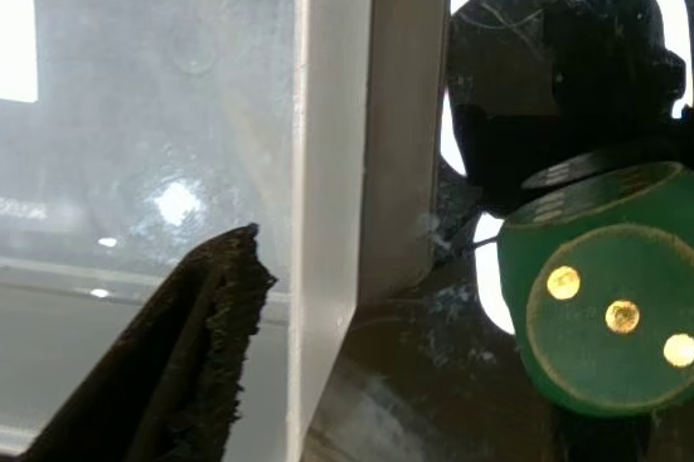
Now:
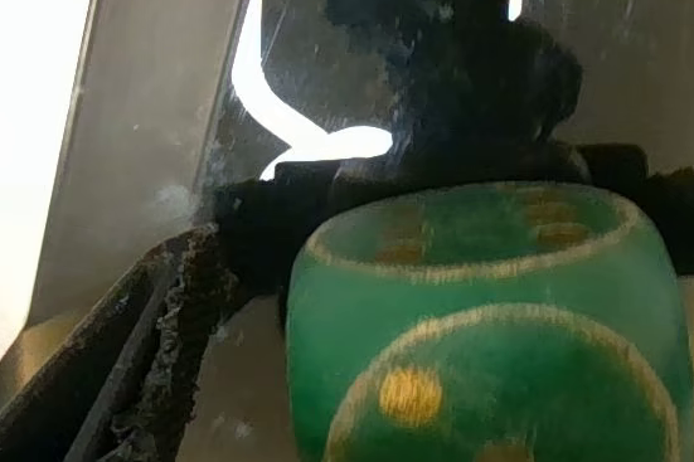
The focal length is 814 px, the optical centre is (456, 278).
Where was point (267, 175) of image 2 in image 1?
[476, 197]
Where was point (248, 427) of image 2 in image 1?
[490, 355]
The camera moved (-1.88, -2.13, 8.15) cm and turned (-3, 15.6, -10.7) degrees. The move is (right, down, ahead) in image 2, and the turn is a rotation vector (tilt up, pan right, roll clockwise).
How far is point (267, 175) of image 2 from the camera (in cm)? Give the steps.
Same point in image 1: (476, 197)
Lens distortion: small
Corrected for the turn = (476, 197) rotated by (3, -15.6, 10.7) degrees = (270, 135)
Shift in y = 135 - 175 = -40 px
Pixels from centre = 135 - 278 = -143 px
Depth = (focal length * move down - pixels from centre * move ahead) / shift = (814 * (-2.13) - (-143) * 8.15) / (-40) = (-1733.82 - (-1165.45)) / (-40) = -568.37 / (-40) = 14.2 cm
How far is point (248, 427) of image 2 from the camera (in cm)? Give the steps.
Same point in image 1: (490, 355)
Lens distortion: small
Corrected for the turn = (490, 355) rotated by (3, -15.6, 10.7) degrees = (255, 298)
Shift in y = 298 - 427 = -129 px
Pixels from centre = 298 - 278 = 20 px
Depth = (focal length * move down - pixels from centre * move ahead) / shift = (814 * (-2.13) - 20 * 8.15) / (-129) = (-1733.82 - 163) / (-129) = -1896.82 / (-129) = 14.7 cm
